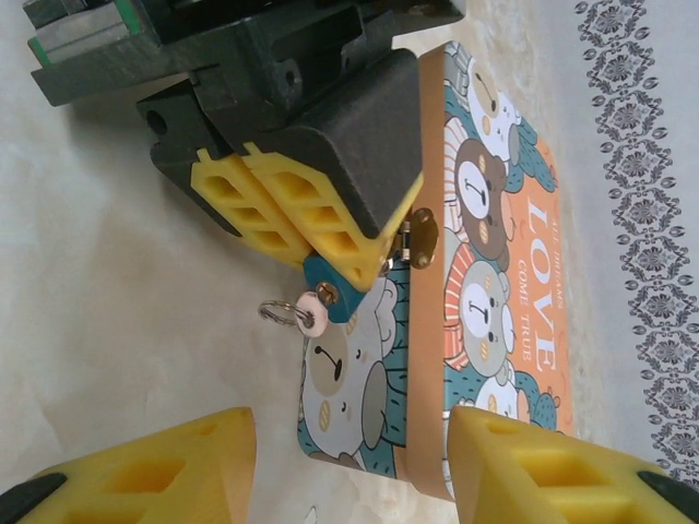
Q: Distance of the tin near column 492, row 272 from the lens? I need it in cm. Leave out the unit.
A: 16.9
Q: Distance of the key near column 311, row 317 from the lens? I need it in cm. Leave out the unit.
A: 13.9
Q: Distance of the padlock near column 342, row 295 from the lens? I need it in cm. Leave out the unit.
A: 13.5
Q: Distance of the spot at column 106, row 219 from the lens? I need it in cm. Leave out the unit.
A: 13.5
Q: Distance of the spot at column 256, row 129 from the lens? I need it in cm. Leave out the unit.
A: 8.6
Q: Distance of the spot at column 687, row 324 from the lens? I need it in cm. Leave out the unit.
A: 51.8
